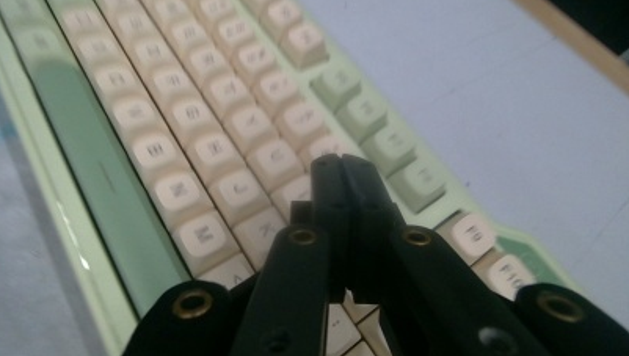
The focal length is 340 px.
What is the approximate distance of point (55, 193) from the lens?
11.8 cm

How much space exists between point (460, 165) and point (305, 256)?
0.517 ft

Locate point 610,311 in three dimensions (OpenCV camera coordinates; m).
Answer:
(0.150, 0.067, 0.174)

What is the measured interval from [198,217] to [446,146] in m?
0.149

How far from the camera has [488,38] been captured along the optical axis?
10.66 inches

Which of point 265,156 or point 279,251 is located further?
point 265,156

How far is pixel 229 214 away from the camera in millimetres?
121

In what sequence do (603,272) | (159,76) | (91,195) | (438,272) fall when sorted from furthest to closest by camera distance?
(603,272), (159,76), (91,195), (438,272)

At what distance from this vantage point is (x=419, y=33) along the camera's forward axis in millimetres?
251

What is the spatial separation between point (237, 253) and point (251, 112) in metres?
0.058

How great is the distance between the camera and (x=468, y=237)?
12.8cm

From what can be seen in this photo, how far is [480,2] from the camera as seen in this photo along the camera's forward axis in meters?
0.296

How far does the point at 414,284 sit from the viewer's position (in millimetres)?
61

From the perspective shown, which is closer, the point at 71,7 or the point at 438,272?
the point at 438,272

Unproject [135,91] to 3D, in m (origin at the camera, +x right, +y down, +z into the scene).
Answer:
(-0.072, -0.035, 0.135)

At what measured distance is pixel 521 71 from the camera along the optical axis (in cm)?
25.9

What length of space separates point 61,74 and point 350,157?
0.390 ft

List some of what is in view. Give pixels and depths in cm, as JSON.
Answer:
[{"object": "keyboard", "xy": [215, 134], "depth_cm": 13.3}]
